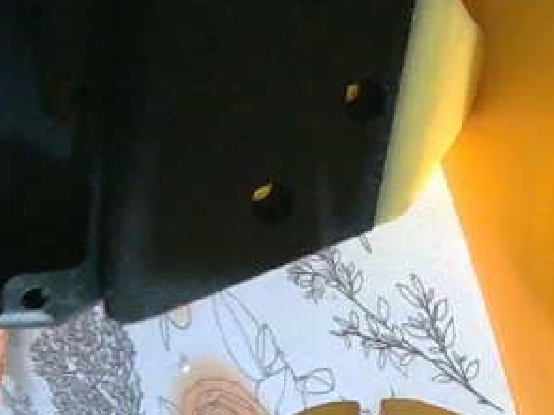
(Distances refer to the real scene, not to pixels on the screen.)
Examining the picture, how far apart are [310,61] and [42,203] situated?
37mm

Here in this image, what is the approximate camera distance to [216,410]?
7.71 inches

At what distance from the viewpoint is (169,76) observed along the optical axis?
8.3cm

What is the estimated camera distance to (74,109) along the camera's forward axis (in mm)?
88

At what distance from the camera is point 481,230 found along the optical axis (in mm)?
129

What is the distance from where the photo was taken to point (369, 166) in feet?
0.316

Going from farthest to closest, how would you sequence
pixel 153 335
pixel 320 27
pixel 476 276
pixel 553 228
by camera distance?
1. pixel 153 335
2. pixel 476 276
3. pixel 553 228
4. pixel 320 27

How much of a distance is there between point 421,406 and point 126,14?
0.057m

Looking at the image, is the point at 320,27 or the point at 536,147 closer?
the point at 320,27

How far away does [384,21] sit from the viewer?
0.293ft

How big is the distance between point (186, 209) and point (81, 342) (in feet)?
0.512

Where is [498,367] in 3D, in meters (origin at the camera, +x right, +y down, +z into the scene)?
(0.042, 0.030, 0.137)

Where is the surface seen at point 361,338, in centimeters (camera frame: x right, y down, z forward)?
(1.8, 2.8, 15.8)

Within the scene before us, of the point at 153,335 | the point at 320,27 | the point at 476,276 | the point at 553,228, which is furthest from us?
the point at 153,335

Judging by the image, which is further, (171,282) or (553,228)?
(553,228)

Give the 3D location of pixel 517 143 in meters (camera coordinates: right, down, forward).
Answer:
(0.040, -0.011, 0.119)

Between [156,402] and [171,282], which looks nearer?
[171,282]

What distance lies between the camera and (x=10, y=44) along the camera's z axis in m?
0.083

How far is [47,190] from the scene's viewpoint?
0.091 metres

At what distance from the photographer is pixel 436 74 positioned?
96mm

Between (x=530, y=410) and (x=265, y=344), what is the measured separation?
6.9cm
